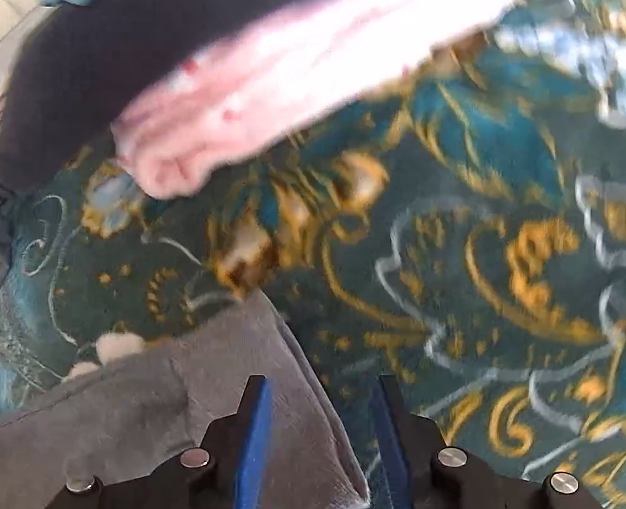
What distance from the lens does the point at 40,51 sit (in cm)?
14.9

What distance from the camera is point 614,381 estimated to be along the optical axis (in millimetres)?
123

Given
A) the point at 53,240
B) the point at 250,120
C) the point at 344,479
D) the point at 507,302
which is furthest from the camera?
the point at 53,240

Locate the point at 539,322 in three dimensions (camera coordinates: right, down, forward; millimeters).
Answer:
(99, 28, 145)

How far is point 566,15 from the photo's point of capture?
201 mm

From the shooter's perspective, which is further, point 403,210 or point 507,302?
point 403,210

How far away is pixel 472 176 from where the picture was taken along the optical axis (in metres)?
0.18

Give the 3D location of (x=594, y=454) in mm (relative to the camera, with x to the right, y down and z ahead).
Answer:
(121, 83, 114)

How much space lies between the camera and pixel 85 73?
16.2 cm

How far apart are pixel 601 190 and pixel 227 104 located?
0.720ft

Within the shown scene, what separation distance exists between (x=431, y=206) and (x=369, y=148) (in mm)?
51

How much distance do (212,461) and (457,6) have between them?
277 mm

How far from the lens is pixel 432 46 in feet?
0.72

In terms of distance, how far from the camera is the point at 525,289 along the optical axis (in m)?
0.15

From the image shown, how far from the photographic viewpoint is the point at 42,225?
0.29 m

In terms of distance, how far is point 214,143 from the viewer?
0.23 m

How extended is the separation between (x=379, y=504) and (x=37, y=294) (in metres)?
0.29

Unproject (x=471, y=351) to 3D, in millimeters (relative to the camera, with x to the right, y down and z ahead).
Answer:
(68, 40, 150)

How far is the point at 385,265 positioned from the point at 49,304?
0.824 feet

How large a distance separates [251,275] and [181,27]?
140mm

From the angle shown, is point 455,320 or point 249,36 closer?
point 455,320

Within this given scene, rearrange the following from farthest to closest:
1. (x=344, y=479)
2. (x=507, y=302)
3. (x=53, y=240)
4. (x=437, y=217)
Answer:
(x=53, y=240) > (x=437, y=217) > (x=507, y=302) > (x=344, y=479)

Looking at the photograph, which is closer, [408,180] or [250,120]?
[408,180]
